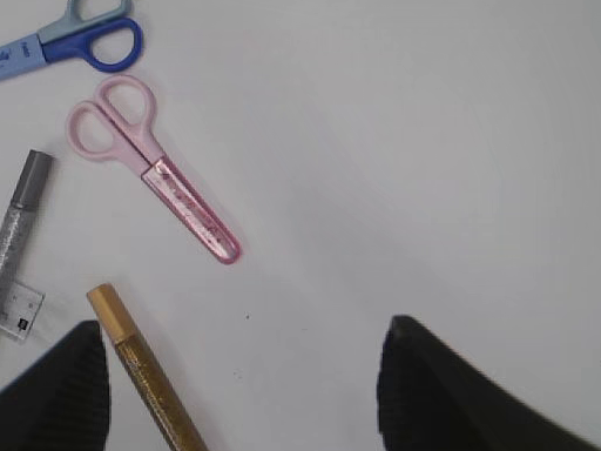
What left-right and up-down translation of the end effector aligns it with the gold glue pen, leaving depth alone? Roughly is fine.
Needs 38 millimetres left and 143 millimetres down to point at the gold glue pen.
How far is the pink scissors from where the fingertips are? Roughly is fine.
216 millimetres away.
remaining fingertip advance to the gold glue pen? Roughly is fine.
Estimated 136 millimetres.
